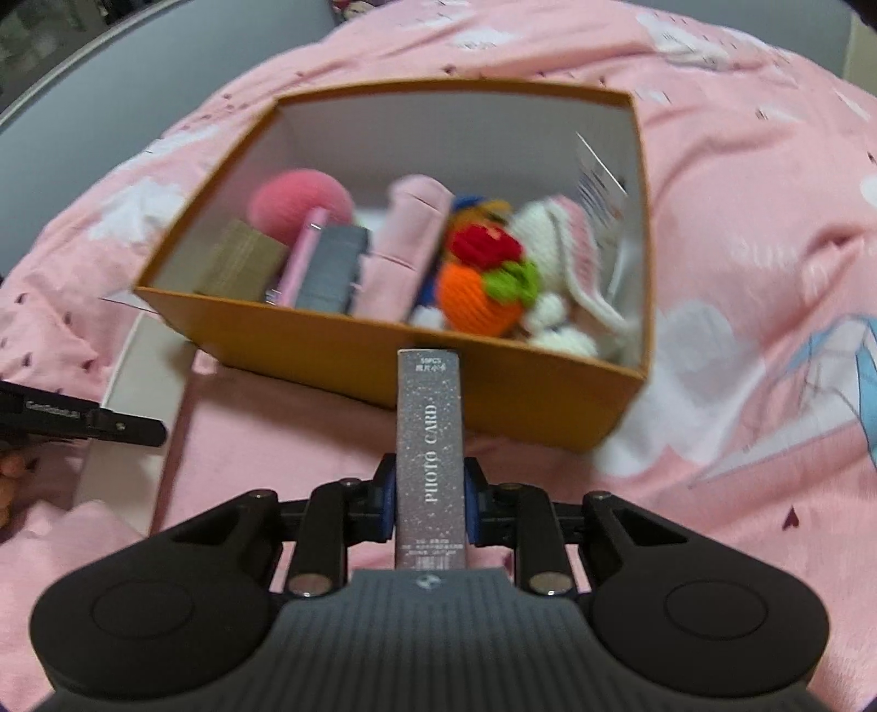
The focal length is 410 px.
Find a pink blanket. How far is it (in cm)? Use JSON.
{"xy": [768, 230], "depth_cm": 19.3}
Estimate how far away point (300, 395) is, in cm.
28.1
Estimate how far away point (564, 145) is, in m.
0.270
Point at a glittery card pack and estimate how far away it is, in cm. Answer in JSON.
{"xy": [430, 438], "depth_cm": 12.6}
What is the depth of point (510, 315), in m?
0.194
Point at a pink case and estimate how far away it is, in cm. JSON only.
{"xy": [402, 247], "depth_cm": 22.6}
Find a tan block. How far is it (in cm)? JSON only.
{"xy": [241, 262], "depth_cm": 25.0}
